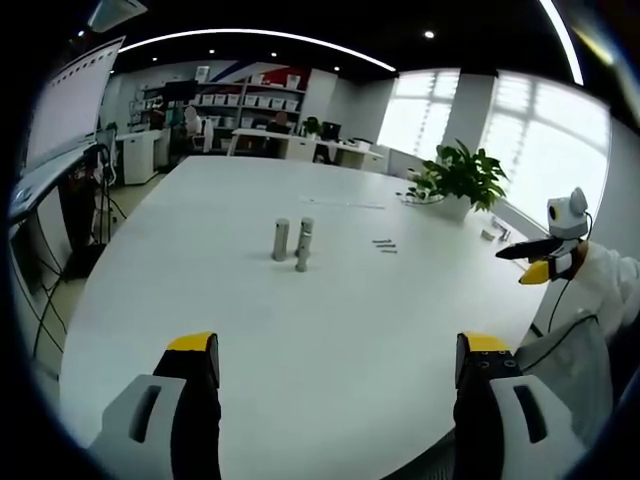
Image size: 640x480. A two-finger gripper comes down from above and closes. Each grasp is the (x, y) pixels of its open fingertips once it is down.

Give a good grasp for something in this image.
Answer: [[267, 238], [293, 241]]

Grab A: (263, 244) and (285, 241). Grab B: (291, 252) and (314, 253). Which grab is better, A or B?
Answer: B

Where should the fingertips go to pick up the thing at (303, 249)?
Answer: [[291, 251], [314, 252]]

